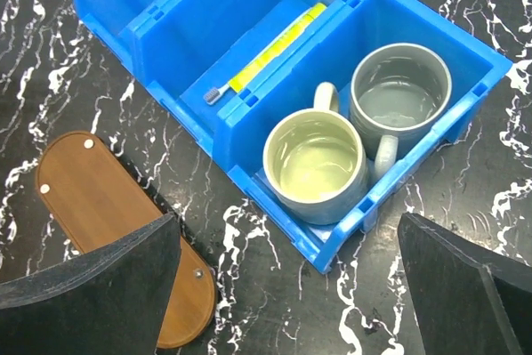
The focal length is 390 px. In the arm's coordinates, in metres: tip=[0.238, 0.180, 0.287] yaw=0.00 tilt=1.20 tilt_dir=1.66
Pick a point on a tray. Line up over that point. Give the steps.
Tray: at (95, 194)
Spot straight below the gripper: (331, 260)
Error right in the image ≈ -0.282 m
Error up in the image ≈ 0.087 m
Image right, in the arm's axes = (cos(yaw), sin(yaw)) = (cos(0.00), sin(0.00)) = (1.000, 0.000)
Image up, in the arm's axes = (-sin(yaw), cos(yaw)) = (0.000, 1.000)
Move = error right × image right + error up × image up = -0.282 × (1.000, 0.000) + 0.087 × (0.000, 1.000) = (-0.282, 0.087) m
New position = tip + move = (0.238, 0.180) + (-0.282, 0.087) = (-0.044, 0.267) m
Length of the move = √((-0.282)² + 0.087²) = 0.295 m
Lined up already (within 0.02 m)? 0.295 ≥ 0.02, so no
